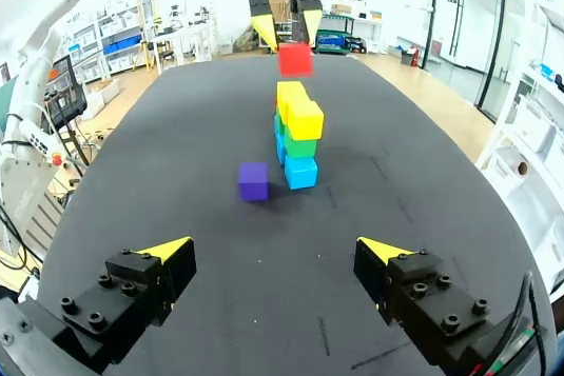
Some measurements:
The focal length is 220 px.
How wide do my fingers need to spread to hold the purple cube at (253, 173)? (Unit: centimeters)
about 3 centimeters
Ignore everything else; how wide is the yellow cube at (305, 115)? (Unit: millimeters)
about 35 millimeters
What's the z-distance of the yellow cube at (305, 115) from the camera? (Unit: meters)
about 0.21 meters
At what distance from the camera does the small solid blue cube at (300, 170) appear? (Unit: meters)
about 0.24 meters
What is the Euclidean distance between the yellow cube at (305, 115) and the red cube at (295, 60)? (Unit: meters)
about 0.05 meters
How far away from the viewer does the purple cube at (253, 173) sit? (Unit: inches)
about 9 inches
